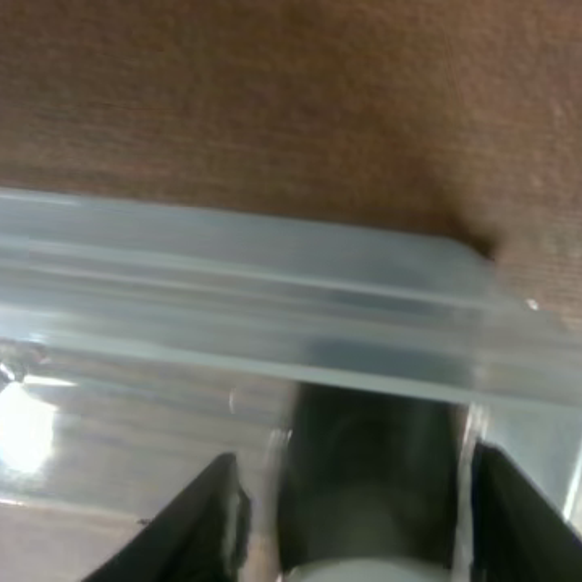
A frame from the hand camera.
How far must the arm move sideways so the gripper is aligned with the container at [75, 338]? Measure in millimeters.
82 millimeters left
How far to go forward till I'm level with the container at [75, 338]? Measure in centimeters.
7 centimeters
